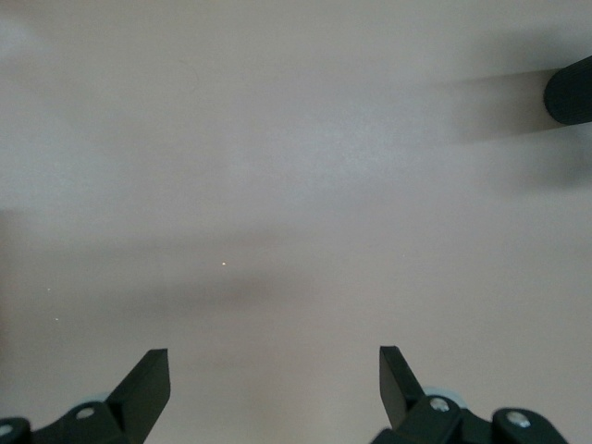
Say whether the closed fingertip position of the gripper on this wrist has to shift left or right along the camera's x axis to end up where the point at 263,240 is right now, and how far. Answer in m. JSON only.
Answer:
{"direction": "left", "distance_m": 0.050}

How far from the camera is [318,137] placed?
0.59 metres

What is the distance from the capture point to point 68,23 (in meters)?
0.57

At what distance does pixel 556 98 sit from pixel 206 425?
81.9cm

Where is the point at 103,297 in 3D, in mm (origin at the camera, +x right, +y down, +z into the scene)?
(-344, 130, 627)

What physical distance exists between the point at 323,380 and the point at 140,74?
61.4 centimetres

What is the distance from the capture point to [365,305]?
629 mm

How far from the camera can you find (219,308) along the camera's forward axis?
630 millimetres

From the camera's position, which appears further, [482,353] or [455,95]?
[482,353]

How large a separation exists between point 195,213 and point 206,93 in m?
0.20

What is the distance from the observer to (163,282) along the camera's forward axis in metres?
0.62

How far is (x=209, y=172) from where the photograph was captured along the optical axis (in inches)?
23.69

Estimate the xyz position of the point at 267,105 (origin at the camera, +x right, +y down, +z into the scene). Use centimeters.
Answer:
(-5.0, -19.4, 58.9)

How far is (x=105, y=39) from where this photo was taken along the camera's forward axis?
575 millimetres

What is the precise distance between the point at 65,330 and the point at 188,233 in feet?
0.94

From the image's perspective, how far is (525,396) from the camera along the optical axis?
650 mm

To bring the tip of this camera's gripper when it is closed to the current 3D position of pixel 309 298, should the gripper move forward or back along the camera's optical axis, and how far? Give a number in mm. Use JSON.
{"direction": "forward", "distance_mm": 464}

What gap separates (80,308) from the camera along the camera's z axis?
629 millimetres

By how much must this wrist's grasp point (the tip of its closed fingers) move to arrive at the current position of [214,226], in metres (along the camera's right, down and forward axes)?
(-0.133, -0.055, 0.449)

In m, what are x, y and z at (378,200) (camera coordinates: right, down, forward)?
(0.136, -0.039, 0.607)

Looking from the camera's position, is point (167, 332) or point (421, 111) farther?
point (167, 332)

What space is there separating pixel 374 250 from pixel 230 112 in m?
0.34

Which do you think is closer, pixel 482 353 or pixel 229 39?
pixel 229 39

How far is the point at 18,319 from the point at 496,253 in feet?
2.79

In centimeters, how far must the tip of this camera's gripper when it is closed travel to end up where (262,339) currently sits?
49.8
